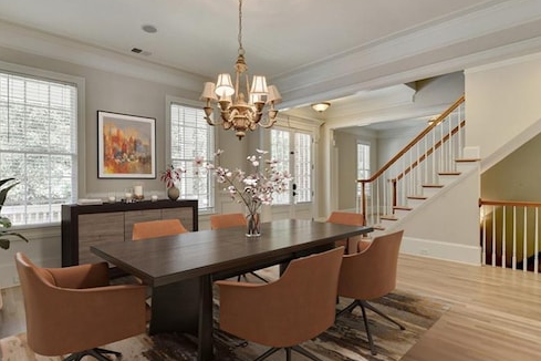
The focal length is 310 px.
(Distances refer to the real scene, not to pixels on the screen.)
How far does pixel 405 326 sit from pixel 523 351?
76cm

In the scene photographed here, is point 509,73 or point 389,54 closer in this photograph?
point 389,54

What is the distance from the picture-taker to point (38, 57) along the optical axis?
141 inches

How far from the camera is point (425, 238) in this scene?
4.97m

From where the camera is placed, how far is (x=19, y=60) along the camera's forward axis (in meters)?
3.45

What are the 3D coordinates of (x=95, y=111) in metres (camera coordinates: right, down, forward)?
(-2.33, -0.92, 4.04)

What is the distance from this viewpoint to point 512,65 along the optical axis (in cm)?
457

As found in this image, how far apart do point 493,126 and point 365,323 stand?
3871 millimetres

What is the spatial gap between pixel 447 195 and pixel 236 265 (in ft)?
13.4

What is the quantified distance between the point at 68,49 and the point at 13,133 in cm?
121

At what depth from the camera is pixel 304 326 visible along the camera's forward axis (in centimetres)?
168

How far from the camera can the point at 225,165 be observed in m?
5.40

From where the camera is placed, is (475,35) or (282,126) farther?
(282,126)

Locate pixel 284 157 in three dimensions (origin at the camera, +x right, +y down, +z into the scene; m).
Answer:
(0.29, -0.48, 6.64)

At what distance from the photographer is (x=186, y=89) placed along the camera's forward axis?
16.2ft

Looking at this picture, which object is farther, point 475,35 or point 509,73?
point 509,73

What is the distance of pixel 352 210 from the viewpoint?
28.3ft

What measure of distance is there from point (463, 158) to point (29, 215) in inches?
231

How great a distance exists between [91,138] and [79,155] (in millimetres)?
277

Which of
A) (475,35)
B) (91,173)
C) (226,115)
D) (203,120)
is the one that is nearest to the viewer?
(226,115)

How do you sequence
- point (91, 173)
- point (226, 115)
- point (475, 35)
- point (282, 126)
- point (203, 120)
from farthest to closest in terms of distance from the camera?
1. point (282, 126)
2. point (203, 120)
3. point (91, 173)
4. point (475, 35)
5. point (226, 115)

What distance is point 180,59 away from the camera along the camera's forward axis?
4.29 meters

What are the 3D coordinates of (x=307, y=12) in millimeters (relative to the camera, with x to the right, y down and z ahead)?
(354, -1668, 3142)
